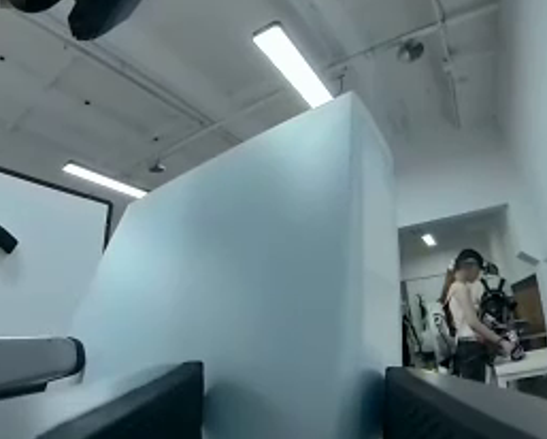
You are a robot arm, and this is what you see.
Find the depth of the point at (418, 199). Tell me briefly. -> About 3.32 m from the camera.
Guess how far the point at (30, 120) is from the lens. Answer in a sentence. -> It's 3.48 m away.
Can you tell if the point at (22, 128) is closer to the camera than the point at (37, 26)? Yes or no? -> No.
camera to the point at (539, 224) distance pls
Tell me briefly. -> 2.30 m.
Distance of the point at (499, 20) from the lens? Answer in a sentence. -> That's 1.79 m.
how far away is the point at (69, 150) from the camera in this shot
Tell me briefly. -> 4.21 m.
